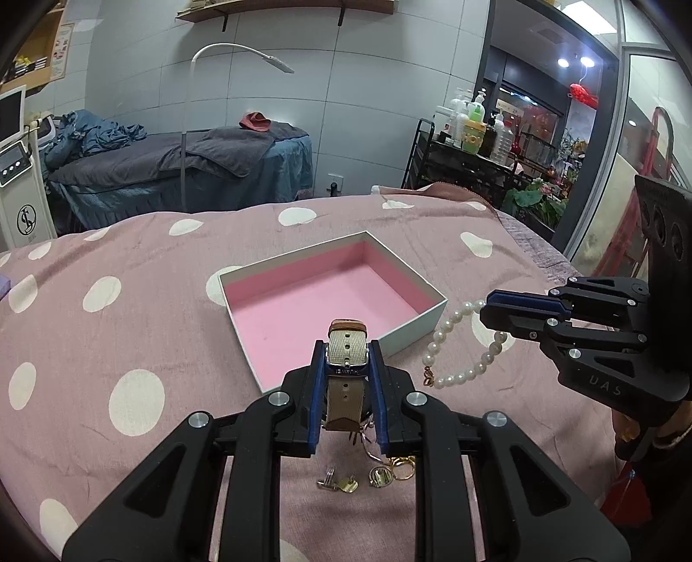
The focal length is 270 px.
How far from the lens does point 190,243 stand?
36.0 cm

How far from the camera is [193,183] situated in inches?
28.66

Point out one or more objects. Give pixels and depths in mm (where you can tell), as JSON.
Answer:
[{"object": "wristwatch", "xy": [346, 350], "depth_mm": 110}, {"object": "bottle cart", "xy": [461, 167], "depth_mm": 820}, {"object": "pearl bracelet", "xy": [450, 346]}]

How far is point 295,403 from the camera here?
0.260 ft

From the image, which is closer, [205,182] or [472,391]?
[472,391]

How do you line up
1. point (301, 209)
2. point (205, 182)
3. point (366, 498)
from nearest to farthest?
point (366, 498) → point (301, 209) → point (205, 182)

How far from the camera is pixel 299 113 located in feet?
3.940

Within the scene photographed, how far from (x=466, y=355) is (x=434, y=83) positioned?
1.335 m

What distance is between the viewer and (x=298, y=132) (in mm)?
1068

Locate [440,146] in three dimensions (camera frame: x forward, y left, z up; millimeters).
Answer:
(797, -330, 459)

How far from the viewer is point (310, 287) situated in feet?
1.077

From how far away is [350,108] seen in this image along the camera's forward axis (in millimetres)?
1162

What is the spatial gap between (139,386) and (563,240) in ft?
7.032

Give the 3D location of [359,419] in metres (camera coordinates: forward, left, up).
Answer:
(0.117, -0.007, -0.069)

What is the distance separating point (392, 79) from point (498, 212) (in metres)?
0.943

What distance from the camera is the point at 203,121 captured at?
124.6cm

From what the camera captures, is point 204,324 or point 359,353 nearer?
point 359,353

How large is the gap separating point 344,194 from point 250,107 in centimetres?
75.8
